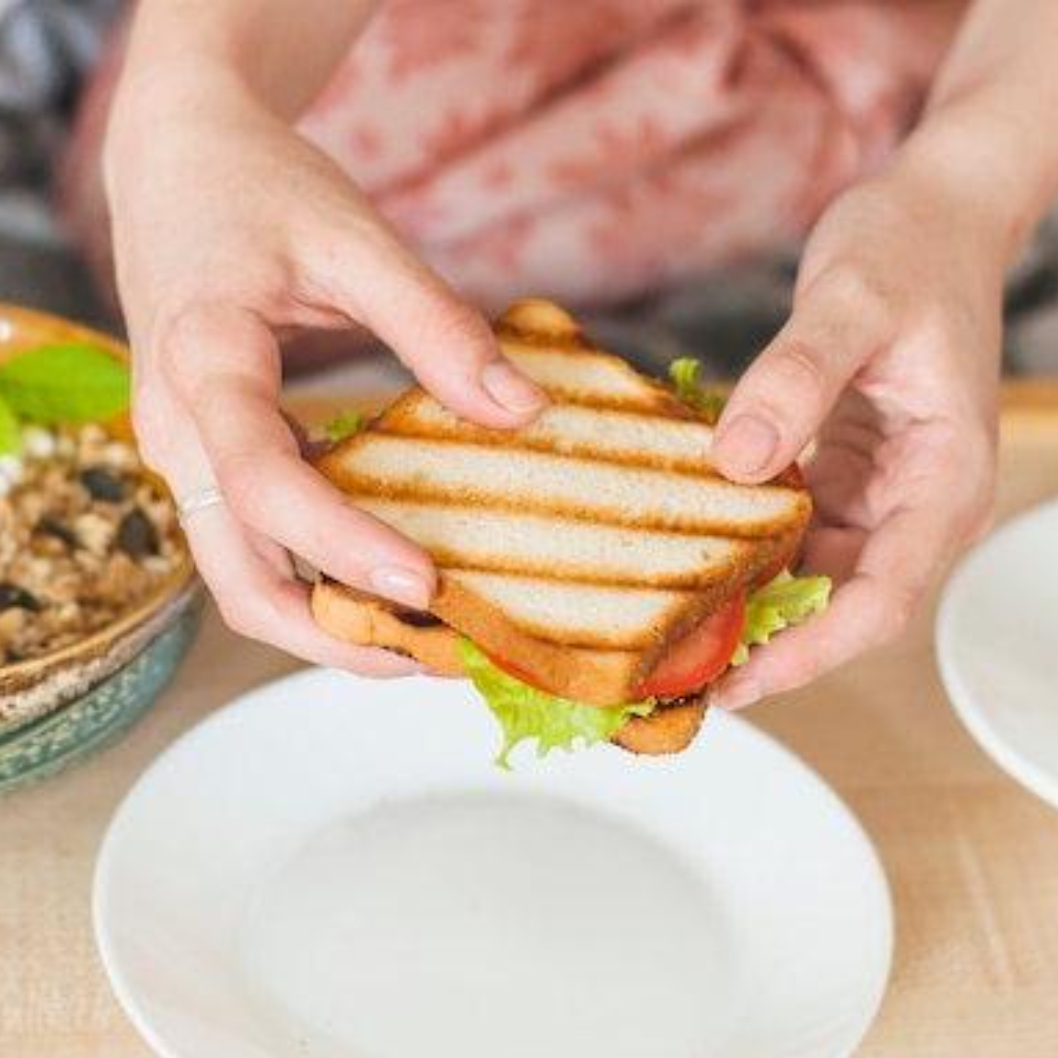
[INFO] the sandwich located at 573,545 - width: 0.119 m
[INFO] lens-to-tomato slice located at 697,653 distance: 0.680 m
